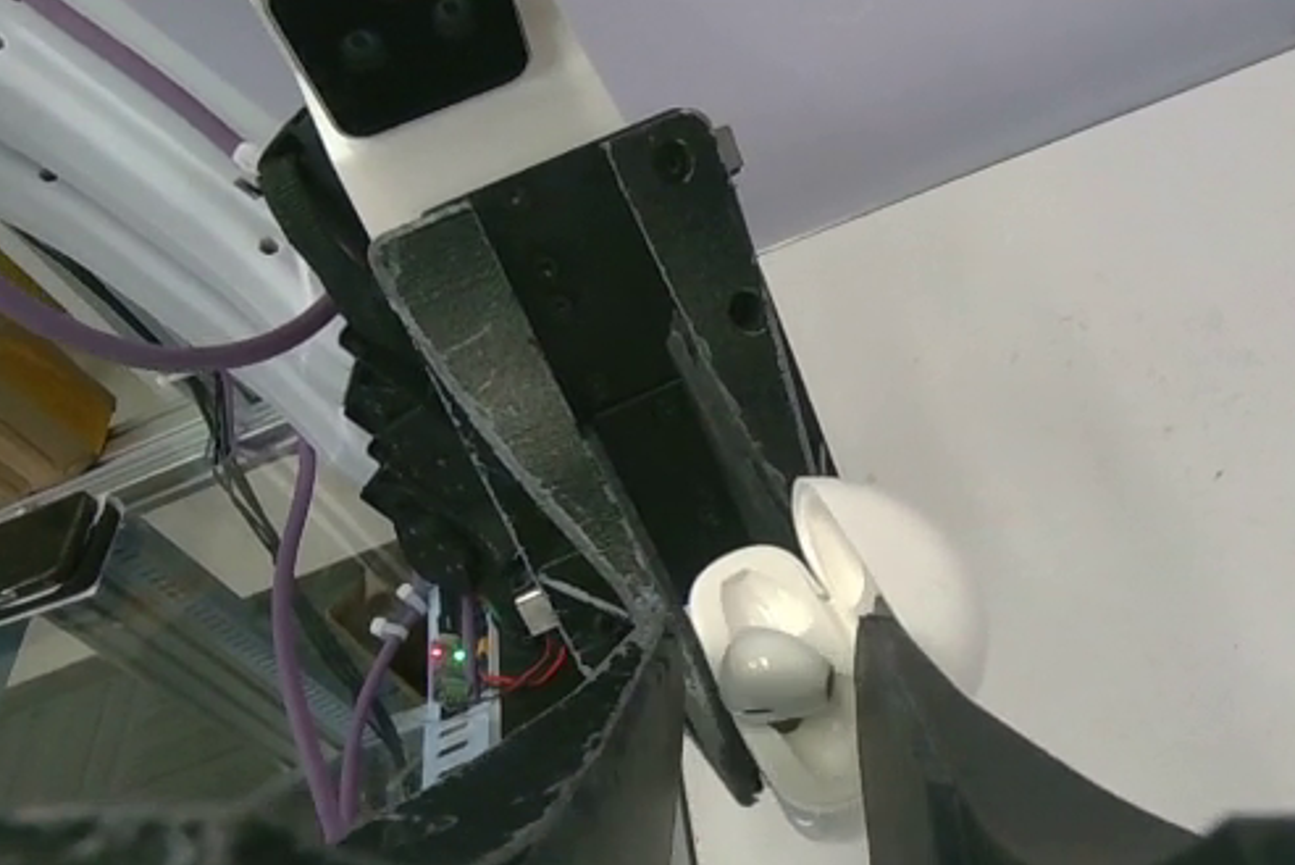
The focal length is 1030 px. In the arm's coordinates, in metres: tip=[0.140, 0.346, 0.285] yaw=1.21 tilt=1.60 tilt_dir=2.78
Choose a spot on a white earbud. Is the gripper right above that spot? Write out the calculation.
White earbud: at (773, 677)
Spot straight below the gripper: (776, 644)
Offset right in the image ~ 0.000 m
Offset up in the image ~ -0.005 m
Image right, in the arm's axes = (cos(yaw), sin(yaw)) = (cos(1.21), sin(1.21)) = (0.353, 0.936)
Image up, in the arm's axes = (-sin(yaw), cos(yaw)) = (-0.936, 0.353)
Move = offset right * image right + offset up * image up = 0.000 * (0.353, 0.936) + (-0.005) * (-0.936, 0.353) = (0.005, -0.002) m
New position = tip + move = (0.140, 0.346) + (0.005, -0.002) = (0.145, 0.344) m
Length of the move = sqrt(0.005**2 + (-0.002)**2) = 0.005 m
Lined up (within 0.02 m)? 0.005 < 0.02, so yes
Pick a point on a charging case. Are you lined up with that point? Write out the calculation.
Charging case: at (868, 548)
Spot straight below the gripper: (776, 644)
Offset right in the image ~ 0.016 m
Offset up in the image ~ 0.011 m
Image right, in the arm's axes = (cos(yaw), sin(yaw)) = (cos(1.21), sin(1.21)) = (0.353, 0.936)
Image up, in the arm's axes = (-sin(yaw), cos(yaw)) = (-0.936, 0.353)
Move = offset right * image right + offset up * image up = 0.016 * (0.353, 0.936) + 0.011 * (-0.936, 0.353) = (-0.005, 0.019) m
New position = tip + move = (0.140, 0.346) + (-0.005, 0.019) = (0.135, 0.365) m
Length of the move = sqrt((-0.005)**2 + 0.019**2) = 0.01965 m
Lined up (within 0.02 m)? 0.01965 < 0.02, so yes
